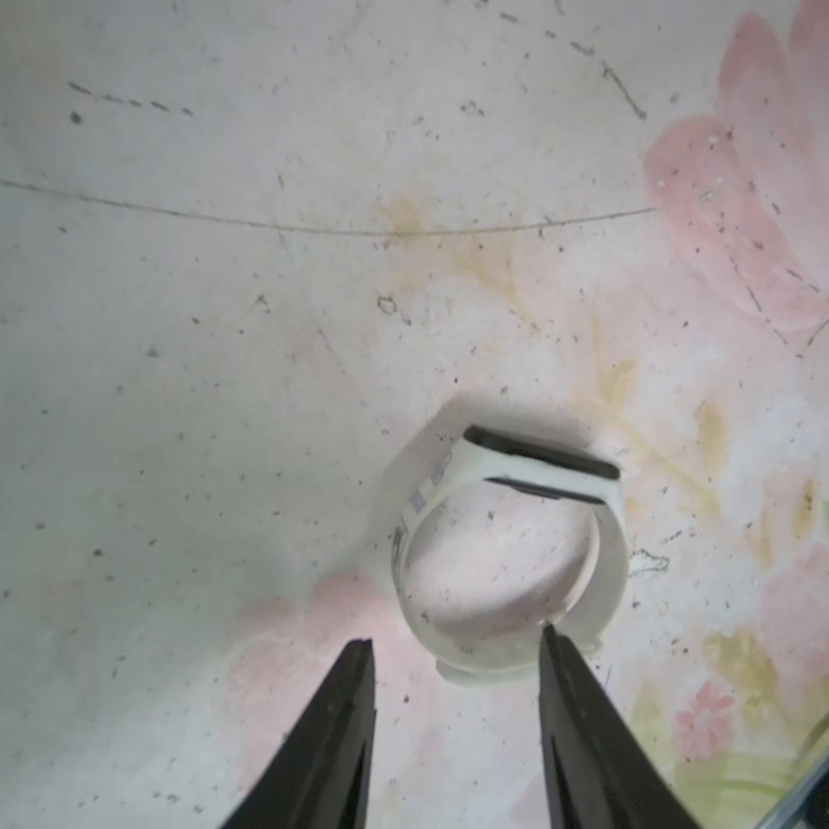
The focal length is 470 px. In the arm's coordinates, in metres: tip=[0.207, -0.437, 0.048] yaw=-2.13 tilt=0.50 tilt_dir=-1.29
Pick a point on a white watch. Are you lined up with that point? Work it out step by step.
White watch: pixel (528, 468)
Spot straight below the gripper: (415, 587)
Error right in the picture ≈ 0.024 m
Error up in the picture ≈ 0.034 m
Picture right, in the arm's axes = (cos(yaw), sin(yaw)) = (cos(-2.13), sin(-2.13)) = (-0.531, -0.848)
Picture up, in the arm's axes = (-sin(yaw), cos(yaw)) = (0.848, -0.531)
Move = error right × picture right + error up × picture up = 0.024 × (-0.531, -0.848) + 0.034 × (0.848, -0.531) = (0.016, -0.038) m
Goal = tip + move = (0.207, -0.437) + (0.016, -0.038) = (0.223, -0.475) m
Distance to move = √(0.016² + (-0.038)²) = 0.041 m
Lined up (within 0.02 m)? 0.041 ≥ 0.02, so no
